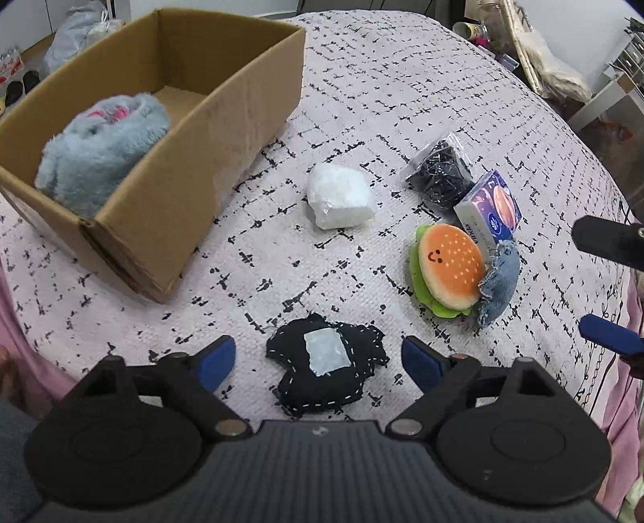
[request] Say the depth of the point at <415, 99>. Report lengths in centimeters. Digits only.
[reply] 29.0
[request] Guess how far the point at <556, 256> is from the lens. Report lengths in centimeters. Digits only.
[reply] 22.3
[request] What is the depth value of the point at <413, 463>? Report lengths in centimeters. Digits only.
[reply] 4.8
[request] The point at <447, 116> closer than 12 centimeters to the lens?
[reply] no
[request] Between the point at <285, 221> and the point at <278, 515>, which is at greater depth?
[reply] point at <285, 221>
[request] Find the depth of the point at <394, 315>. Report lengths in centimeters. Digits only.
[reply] 18.1
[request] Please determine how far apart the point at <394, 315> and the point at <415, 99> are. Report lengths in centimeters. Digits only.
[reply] 25.4
